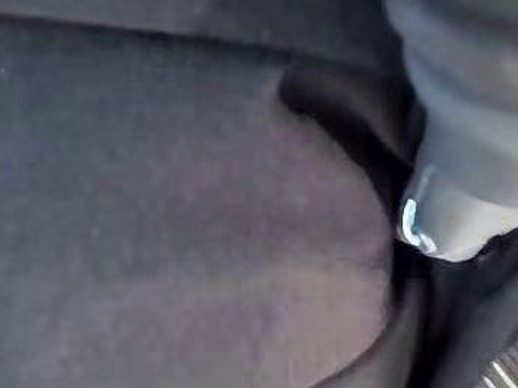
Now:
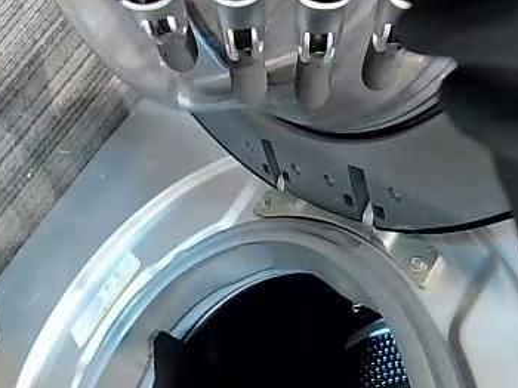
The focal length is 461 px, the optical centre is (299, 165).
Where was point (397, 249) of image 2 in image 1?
out of view
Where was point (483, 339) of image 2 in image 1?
out of view
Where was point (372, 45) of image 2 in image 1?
out of view
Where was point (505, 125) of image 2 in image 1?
on the gripper
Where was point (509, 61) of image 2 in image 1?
on the gripper
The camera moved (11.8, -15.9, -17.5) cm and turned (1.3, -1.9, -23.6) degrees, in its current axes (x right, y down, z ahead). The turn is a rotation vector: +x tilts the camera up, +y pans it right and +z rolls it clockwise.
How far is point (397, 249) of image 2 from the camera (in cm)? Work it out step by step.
In image 1: out of view, so can't triangulate
Estimated depth ≈ 32.2 cm
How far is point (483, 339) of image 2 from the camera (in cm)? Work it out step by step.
In image 1: out of view, so can't triangulate
Estimated depth ≈ 26.0 cm
